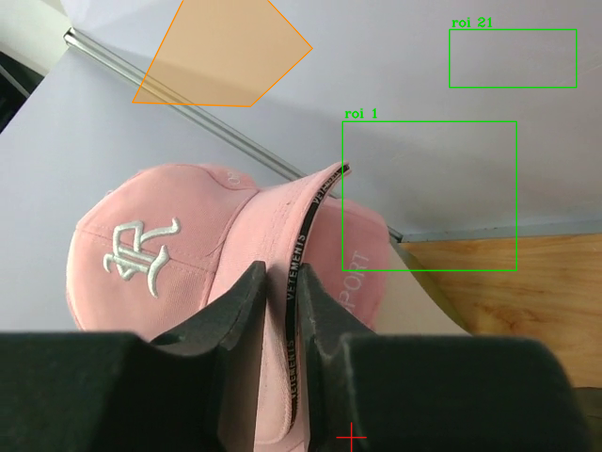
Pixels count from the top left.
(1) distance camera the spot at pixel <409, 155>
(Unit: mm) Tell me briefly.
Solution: It's about 626 mm away.
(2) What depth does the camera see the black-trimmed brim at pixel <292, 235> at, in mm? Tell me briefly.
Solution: The black-trimmed brim at pixel <292, 235> sits about 135 mm away.
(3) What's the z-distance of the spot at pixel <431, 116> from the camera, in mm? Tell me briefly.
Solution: Estimated at 504 mm.
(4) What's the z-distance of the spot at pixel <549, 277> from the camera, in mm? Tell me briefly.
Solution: I'd estimate 532 mm.
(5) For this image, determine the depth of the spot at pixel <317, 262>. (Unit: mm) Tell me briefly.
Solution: The depth is 172 mm.
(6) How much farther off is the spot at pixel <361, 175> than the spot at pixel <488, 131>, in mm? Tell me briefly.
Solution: Estimated 322 mm.
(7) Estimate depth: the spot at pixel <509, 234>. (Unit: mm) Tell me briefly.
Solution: It's 651 mm away.
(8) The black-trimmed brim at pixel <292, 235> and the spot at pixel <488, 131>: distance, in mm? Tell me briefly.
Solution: It comes to 440 mm.
